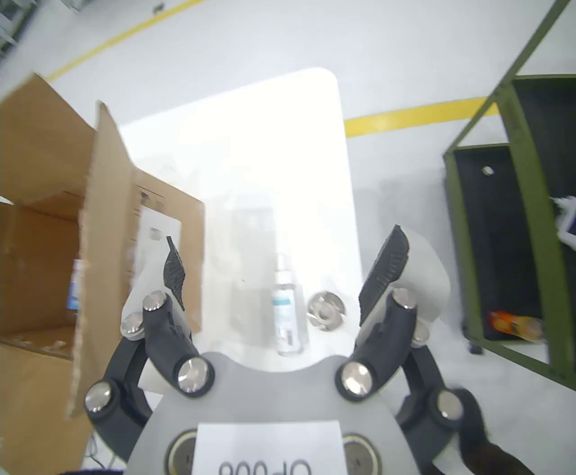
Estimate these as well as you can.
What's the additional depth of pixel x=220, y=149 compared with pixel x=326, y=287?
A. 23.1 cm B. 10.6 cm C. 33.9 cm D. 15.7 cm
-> B
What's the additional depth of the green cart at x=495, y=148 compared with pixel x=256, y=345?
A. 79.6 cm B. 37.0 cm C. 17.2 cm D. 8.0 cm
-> B
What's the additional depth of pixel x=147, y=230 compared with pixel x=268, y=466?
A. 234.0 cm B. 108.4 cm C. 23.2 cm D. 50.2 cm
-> C
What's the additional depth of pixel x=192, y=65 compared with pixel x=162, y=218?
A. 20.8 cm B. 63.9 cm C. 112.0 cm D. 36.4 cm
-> C
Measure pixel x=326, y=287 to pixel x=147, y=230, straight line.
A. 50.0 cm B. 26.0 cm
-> B
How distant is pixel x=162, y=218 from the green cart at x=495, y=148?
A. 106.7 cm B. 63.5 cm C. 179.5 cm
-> A
